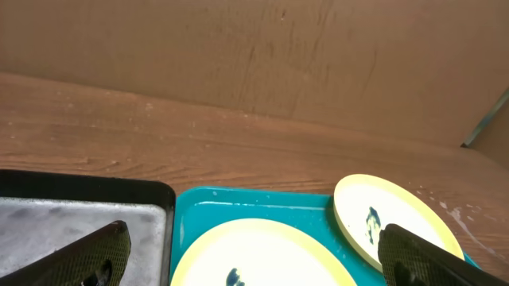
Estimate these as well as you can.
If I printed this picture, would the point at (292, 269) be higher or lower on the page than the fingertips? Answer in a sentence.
The point at (292, 269) is lower in the picture.
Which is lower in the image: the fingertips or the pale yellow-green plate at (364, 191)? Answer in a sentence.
The fingertips are lower in the image.
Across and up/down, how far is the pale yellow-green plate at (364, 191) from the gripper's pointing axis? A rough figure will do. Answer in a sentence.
The gripper should go 18 centimetres to the right and 18 centimetres down.
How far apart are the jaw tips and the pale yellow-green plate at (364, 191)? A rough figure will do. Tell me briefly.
Roughly 37 centimetres.
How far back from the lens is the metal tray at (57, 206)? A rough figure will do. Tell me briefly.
About 27 centimetres from the camera.
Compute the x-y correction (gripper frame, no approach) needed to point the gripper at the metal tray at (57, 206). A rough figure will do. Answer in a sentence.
It's 21 centimetres to the left and 11 centimetres down in the gripper's frame.
